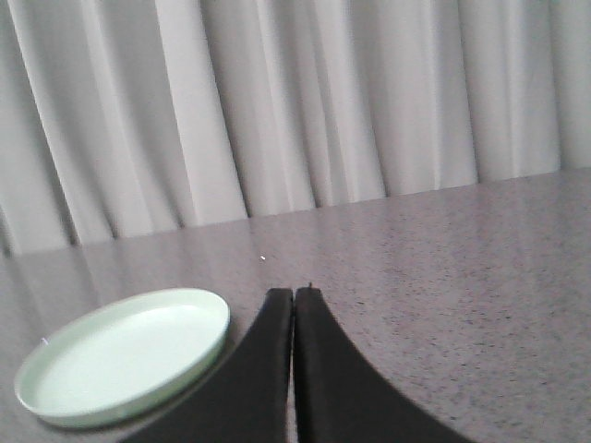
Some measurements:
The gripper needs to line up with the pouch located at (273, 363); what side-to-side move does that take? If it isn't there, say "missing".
missing
